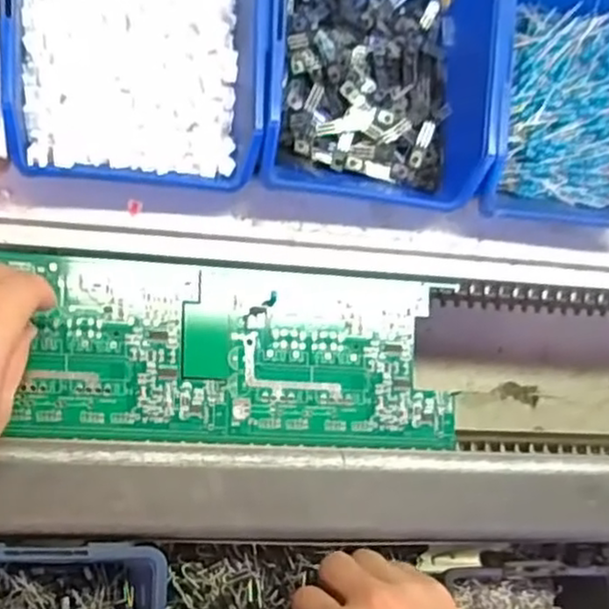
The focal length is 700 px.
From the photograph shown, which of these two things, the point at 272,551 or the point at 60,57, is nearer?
the point at 60,57

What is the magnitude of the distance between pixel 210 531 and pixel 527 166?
0.269m

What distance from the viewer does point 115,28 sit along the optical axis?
0.361 m

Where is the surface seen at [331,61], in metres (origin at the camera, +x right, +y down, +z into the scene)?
(0.010, -0.121, 0.410)

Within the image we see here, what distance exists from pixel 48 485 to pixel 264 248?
0.561 ft

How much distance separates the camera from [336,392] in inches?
15.47

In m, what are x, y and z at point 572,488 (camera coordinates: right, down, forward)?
(0.152, 0.109, 0.410)

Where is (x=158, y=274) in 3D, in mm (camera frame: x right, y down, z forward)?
(-80, -14, 380)

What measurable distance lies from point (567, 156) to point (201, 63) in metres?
0.209

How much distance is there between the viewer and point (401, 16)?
0.425 metres

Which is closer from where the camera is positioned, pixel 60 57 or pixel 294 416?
pixel 60 57

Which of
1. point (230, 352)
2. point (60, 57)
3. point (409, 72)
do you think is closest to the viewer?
point (60, 57)

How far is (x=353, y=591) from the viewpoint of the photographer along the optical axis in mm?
338

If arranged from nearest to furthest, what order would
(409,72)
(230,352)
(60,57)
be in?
(60,57)
(230,352)
(409,72)

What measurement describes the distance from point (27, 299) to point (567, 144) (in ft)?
1.012

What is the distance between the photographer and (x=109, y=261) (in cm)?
37.3

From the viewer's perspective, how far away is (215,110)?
1.226 ft

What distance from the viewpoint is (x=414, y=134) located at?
0.410 m

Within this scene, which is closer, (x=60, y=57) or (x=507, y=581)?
(x=60, y=57)

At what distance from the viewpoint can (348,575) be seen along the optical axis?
34.7 centimetres

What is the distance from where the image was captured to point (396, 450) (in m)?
0.392

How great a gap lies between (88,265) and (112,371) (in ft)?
0.188

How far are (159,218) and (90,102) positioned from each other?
6.2 cm
